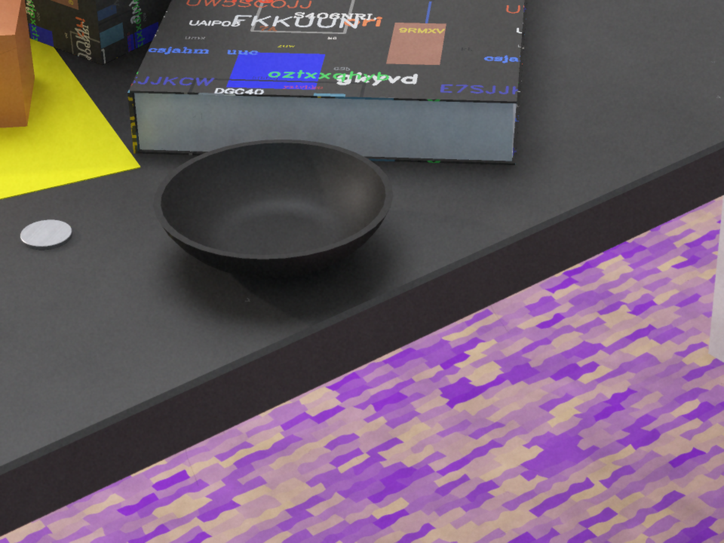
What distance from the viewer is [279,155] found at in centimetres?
77.2

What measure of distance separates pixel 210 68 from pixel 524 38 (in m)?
0.177

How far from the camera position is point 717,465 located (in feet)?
5.663

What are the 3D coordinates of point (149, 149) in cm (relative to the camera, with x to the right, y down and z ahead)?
(-9.5, -5.5, 81.8)

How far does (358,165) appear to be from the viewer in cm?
75.7

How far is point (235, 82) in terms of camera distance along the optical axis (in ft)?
2.641

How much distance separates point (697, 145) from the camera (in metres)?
0.812

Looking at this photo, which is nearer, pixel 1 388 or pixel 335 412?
pixel 1 388

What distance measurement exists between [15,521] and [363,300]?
0.528ft

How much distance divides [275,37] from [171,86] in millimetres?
66

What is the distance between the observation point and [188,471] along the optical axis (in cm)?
173.7

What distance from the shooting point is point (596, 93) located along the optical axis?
85.7 cm

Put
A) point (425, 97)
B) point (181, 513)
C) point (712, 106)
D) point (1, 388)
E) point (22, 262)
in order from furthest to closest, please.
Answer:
point (181, 513) > point (712, 106) > point (425, 97) > point (22, 262) > point (1, 388)

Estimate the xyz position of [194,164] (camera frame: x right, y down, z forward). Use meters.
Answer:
(-0.070, -0.044, 0.758)

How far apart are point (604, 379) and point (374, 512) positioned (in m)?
0.310

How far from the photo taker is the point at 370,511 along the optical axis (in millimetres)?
1680

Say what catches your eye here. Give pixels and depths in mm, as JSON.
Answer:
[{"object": "bowl", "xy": [273, 207], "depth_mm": 765}]

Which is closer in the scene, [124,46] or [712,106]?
[712,106]
